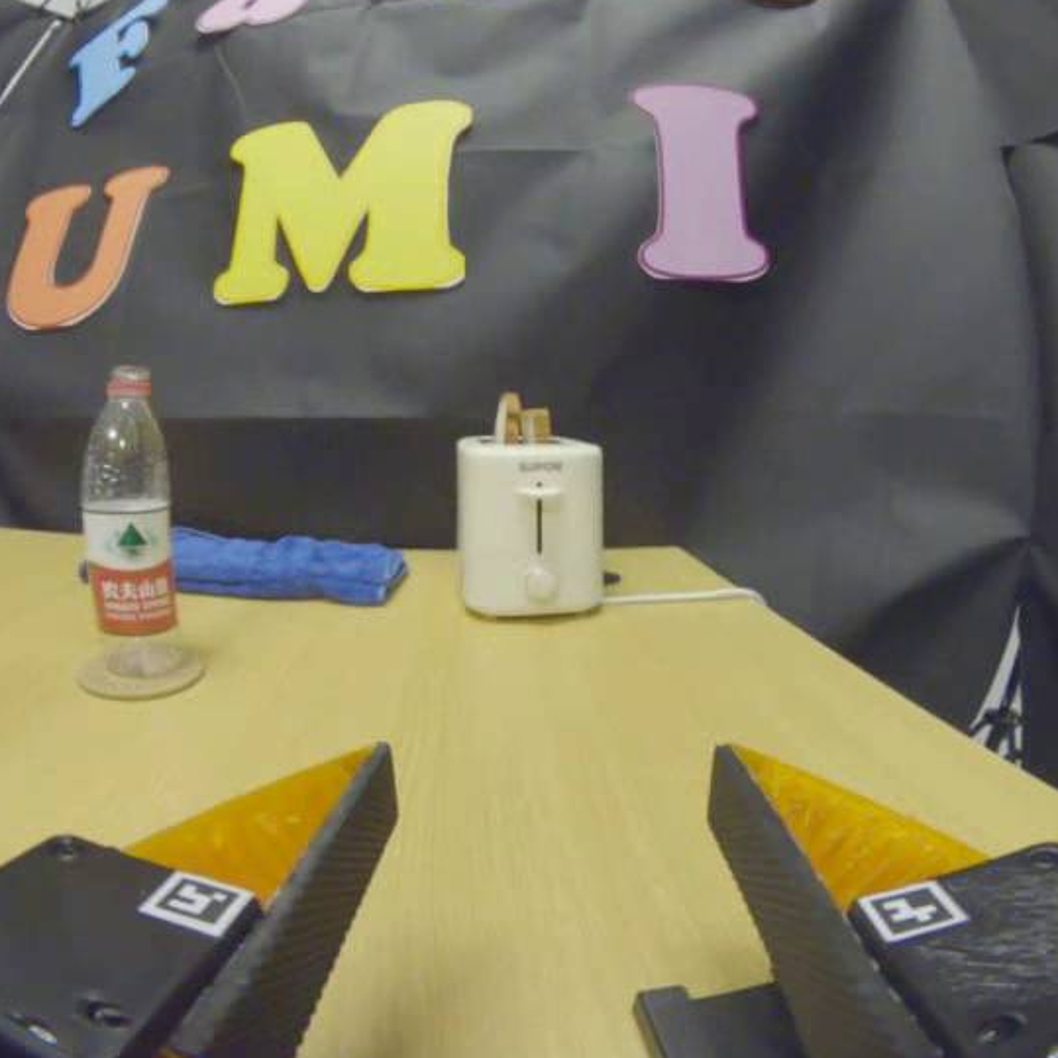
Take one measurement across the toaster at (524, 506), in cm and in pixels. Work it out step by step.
True span ≈ 12.6 cm
Edge pixels: (456, 506), (603, 506)
Span in pixels = 603 − 456 = 147 px
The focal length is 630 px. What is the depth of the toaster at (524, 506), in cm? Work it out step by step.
Depth = focal length × true span / span in pixels = 630 × 12.6 / 147 = 54.0 cm
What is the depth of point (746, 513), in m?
0.726
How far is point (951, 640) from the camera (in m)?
0.683
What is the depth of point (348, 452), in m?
0.736
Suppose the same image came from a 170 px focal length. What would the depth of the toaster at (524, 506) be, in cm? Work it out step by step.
Depth = focal length × true span / span in pixels = 170 × 12.6 / 147 = 14.6 cm
